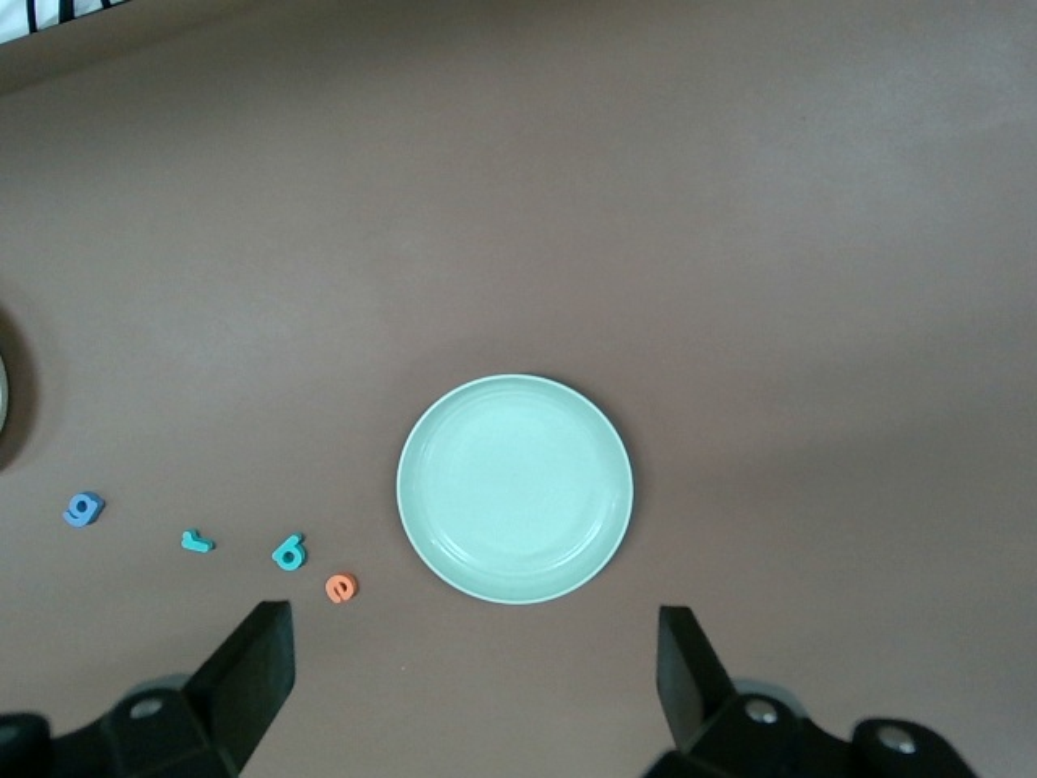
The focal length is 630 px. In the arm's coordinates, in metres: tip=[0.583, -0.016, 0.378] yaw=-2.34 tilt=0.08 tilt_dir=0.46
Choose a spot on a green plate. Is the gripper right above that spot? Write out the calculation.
Green plate: at (512, 477)
Going straight down, the gripper lands at: (539, 422)
Gap right in the picture: about -0.024 m
Gap up in the picture: about -0.048 m
Picture right, in the arm's axes = (cos(yaw), sin(yaw)) = (cos(-2.34), sin(-2.34)) = (-0.696, -0.718)
Picture up, in the arm's axes = (-sin(yaw), cos(yaw)) = (0.718, -0.696)
Move = gap right * picture right + gap up * picture up = -0.024 * (-0.696, -0.718) + (-0.048) * (0.718, -0.696) = (-0.018, 0.051) m
Goal = tip + move = (0.583, -0.016) + (-0.018, 0.051) = (0.565, 0.035) m
Distance to move = sqrt((-0.018)^2 + 0.051^2) = 0.054 m
Lined up (within 0.02 m)? 0.054 >= 0.02, so no
